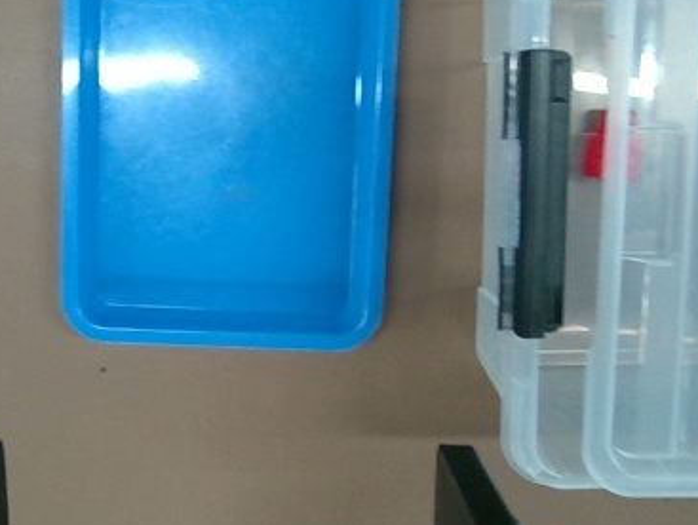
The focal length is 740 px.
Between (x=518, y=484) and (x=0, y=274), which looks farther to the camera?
(x=518, y=484)

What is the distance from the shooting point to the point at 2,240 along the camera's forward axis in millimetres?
598

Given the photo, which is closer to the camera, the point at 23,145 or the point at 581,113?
the point at 23,145

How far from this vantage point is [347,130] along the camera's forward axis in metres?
0.615

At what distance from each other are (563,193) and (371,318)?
21.1 centimetres

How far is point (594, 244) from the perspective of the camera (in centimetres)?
65.7

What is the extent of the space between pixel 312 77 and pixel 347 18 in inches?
2.18

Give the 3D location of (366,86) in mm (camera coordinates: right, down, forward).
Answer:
(13, -145, 603)

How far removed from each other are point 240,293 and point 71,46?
0.246 metres

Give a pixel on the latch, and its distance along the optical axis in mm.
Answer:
(533, 194), 464 mm

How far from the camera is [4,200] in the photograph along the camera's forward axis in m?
0.592

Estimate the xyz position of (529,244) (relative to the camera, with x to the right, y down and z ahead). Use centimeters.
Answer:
(11.0, -1.2, 46.8)

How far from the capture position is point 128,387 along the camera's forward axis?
63.5 centimetres

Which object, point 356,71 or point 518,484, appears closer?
point 356,71

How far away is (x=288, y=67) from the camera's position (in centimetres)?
59.9

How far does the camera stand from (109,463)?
2.118ft

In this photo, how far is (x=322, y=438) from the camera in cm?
66.4

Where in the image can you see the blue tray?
(229, 137)

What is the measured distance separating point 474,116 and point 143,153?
0.915 feet
